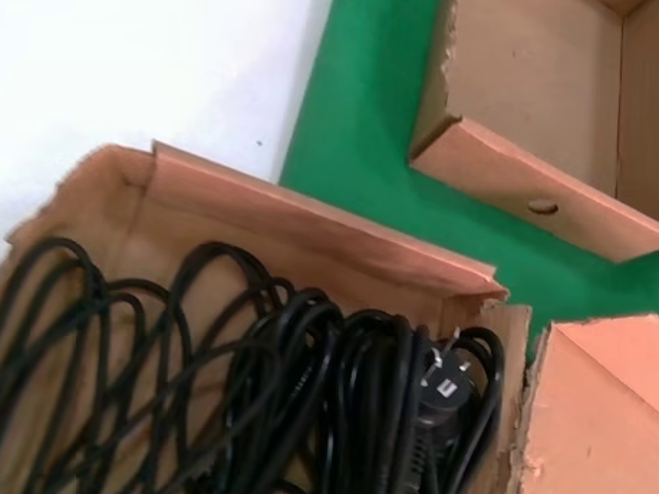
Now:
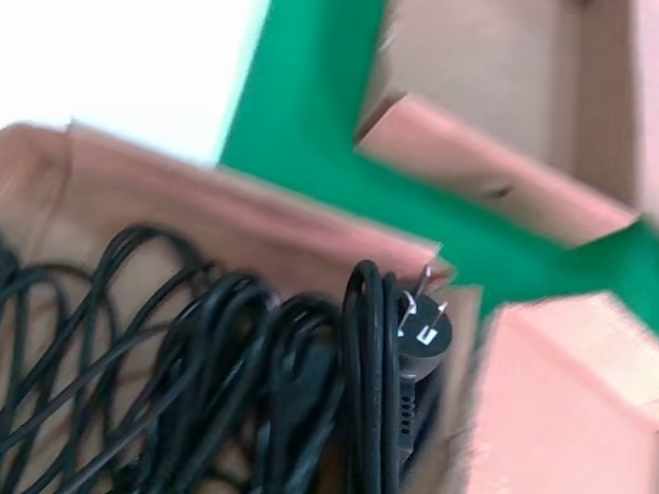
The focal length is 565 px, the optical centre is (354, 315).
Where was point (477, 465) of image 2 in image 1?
[530, 479]
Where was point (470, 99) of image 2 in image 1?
[516, 118]
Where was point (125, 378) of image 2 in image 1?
[199, 390]
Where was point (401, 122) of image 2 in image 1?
[455, 145]
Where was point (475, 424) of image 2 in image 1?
[529, 440]
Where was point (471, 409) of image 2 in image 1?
[525, 426]
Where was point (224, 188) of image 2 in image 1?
[296, 212]
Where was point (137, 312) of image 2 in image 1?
[207, 327]
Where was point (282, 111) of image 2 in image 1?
[339, 131]
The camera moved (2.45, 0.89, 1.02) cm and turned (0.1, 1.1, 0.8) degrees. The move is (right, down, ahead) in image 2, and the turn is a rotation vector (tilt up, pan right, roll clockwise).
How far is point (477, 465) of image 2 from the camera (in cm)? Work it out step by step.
Match in image 1: (530, 479)
Lens distortion: small
Corrected for the turn = (530, 479) rotated by (-0.1, -1.1, -0.8) degrees = (521, 477)
Disparity in x = 521 - 477 = 44 px
Pixels from centre = 521 - 354 = 167 px
Depth = (focal length * move right - pixels from centre * move ahead) / disparity = (565 * 2.45 - 167 * 1.02) / 44 = (1384.25 - 170.34) / 44 = 1213.91 / 44 = 27.6 cm
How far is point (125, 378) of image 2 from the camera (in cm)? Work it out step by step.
Match in image 1: (199, 390)
Lens distortion: small
Corrected for the turn = (199, 390) rotated by (-0.1, -1.1, -0.8) degrees = (188, 394)
Disparity in x = 188 - 125 = 63 px
Pixels from centre = 188 - 354 = -166 px
Depth = (focal length * move right - pixels from centre * move ahead) / disparity = (565 * 2.45 - (-166) * 1.02) / 63 = (1384.25 - (-169.32)) / 63 = 1553.57 / 63 = 24.7 cm
